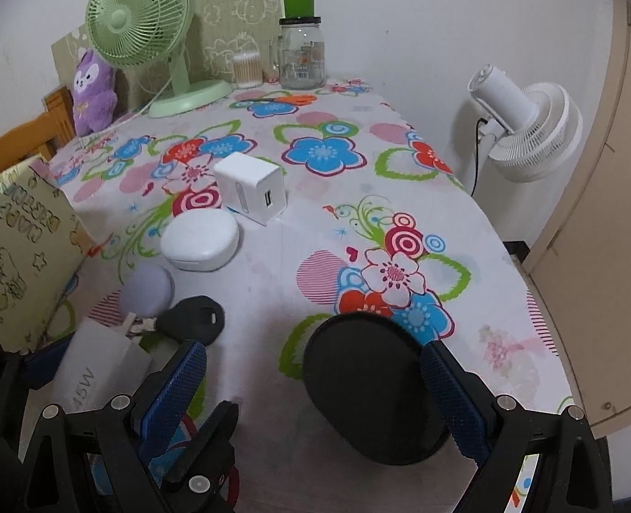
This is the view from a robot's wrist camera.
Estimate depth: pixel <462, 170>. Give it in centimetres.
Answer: 75.2
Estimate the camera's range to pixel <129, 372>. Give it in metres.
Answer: 0.106
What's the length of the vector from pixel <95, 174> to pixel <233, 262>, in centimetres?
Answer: 29.7
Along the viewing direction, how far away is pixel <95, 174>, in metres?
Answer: 0.283
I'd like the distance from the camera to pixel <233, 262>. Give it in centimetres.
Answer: 17.2
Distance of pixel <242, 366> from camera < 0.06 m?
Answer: No
